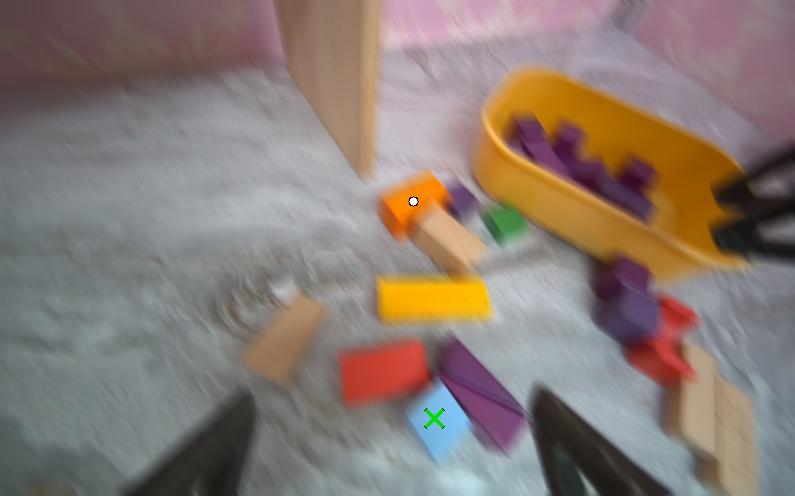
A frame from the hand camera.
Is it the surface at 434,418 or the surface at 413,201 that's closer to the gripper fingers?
The surface at 434,418
